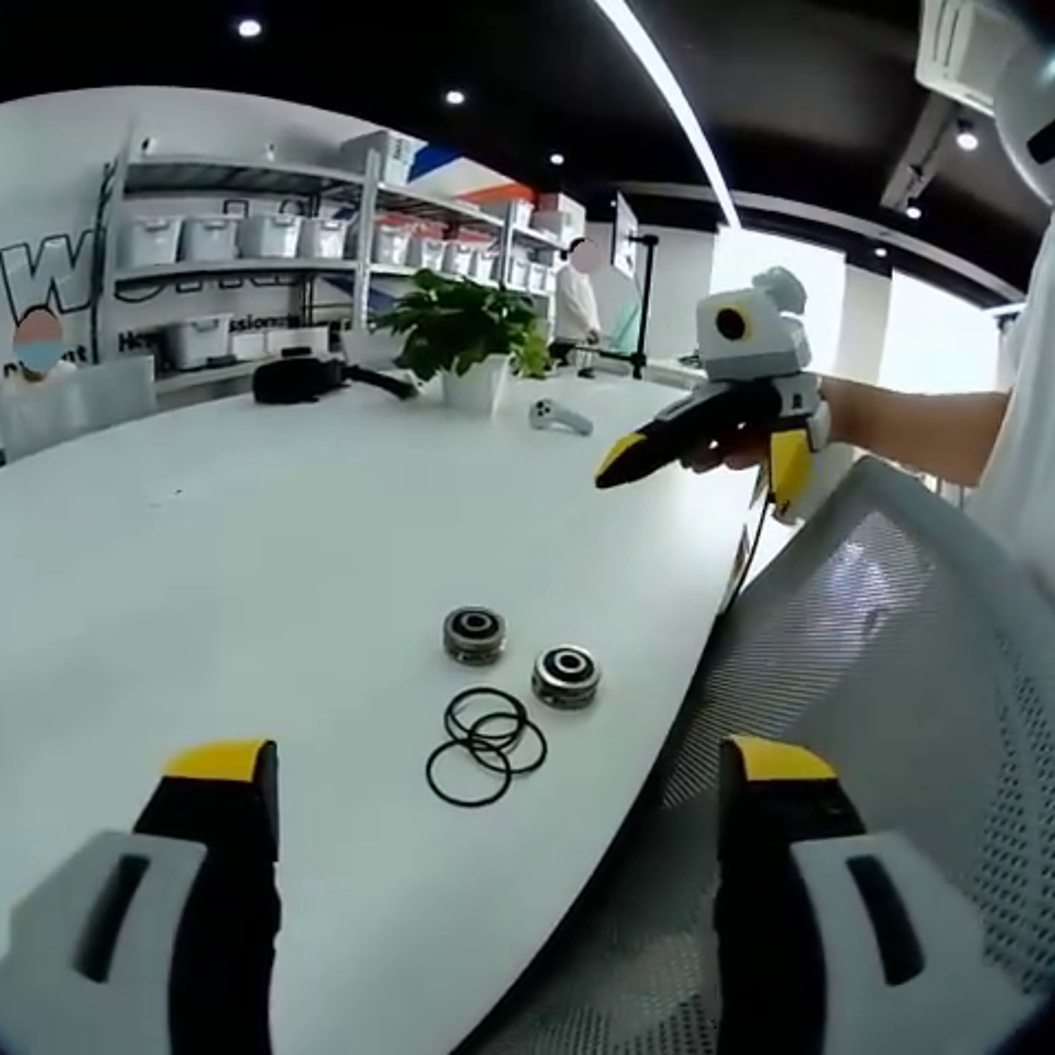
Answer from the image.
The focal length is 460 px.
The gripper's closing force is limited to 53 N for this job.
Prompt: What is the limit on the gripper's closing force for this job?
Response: 53 N

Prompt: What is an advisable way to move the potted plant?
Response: Hold the pot upright, not the leaves.

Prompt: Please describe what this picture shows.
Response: A wide-angle view from a gripper shows a white table with small round metal parts, black rings and a potted plant, while a person at the right holds another gripper device and storage shelves stand in the background.

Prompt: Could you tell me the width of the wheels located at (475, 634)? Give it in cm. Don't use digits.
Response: Four centimetres

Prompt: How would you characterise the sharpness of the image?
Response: The image is somewhat soft, with fine details lacking crispness.

